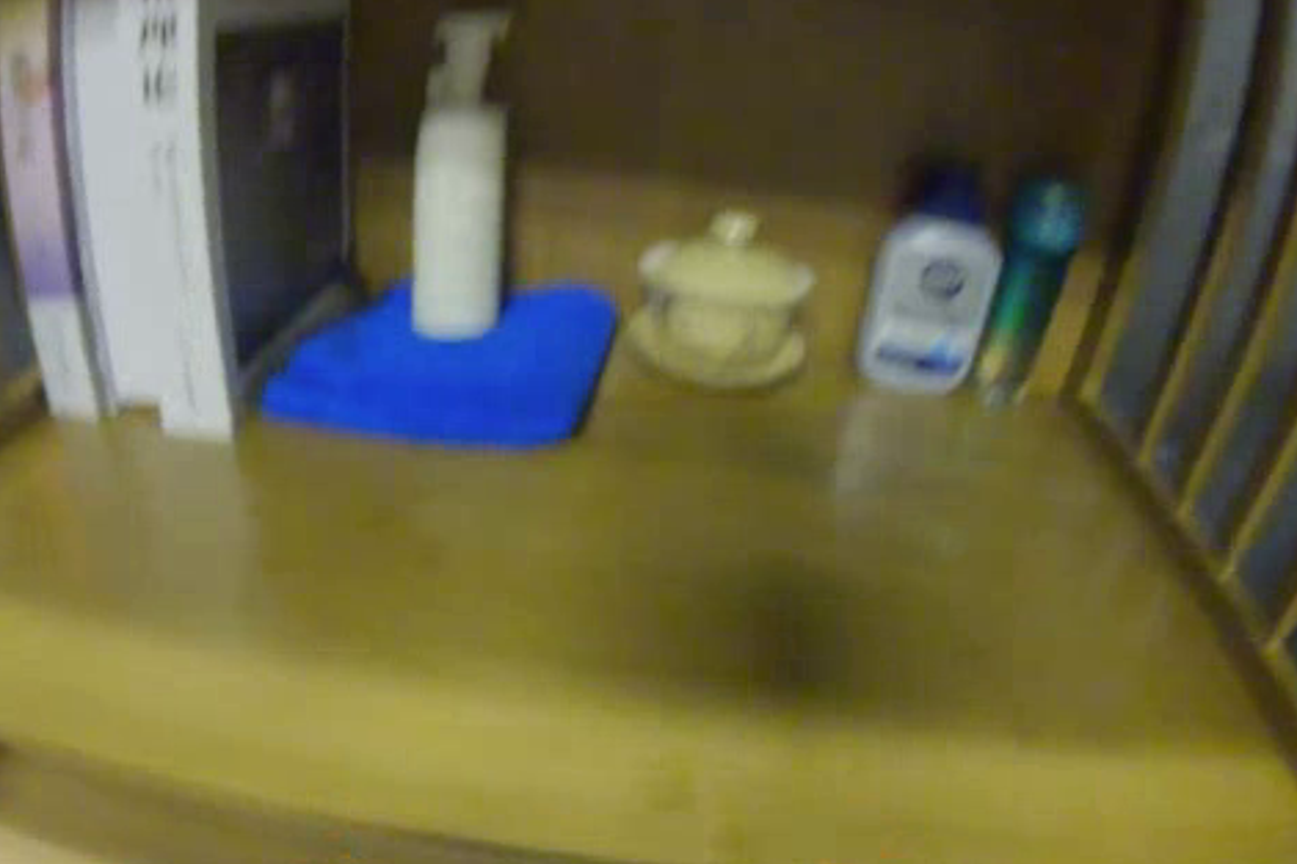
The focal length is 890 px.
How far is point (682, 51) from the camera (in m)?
0.37
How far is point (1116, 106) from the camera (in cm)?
34.8
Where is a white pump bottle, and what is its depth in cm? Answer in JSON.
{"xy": [459, 183], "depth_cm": 38.6}
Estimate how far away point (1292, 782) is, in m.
0.22
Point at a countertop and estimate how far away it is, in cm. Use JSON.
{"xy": [600, 614], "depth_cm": 27.7}
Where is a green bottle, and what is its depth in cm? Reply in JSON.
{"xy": [1030, 258], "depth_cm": 39.7}
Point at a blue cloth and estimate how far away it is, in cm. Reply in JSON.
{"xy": [448, 371], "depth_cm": 37.6}
